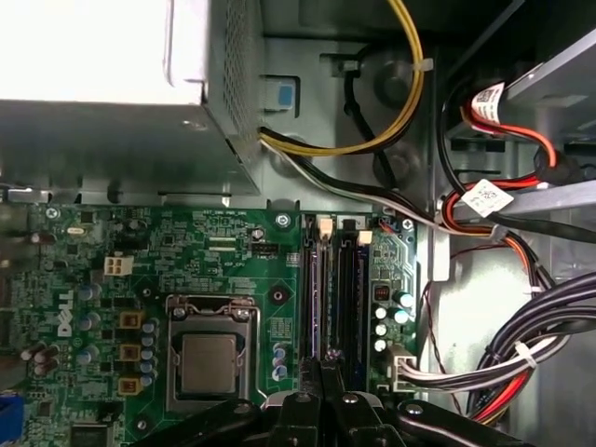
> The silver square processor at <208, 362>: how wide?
3.0 centimeters
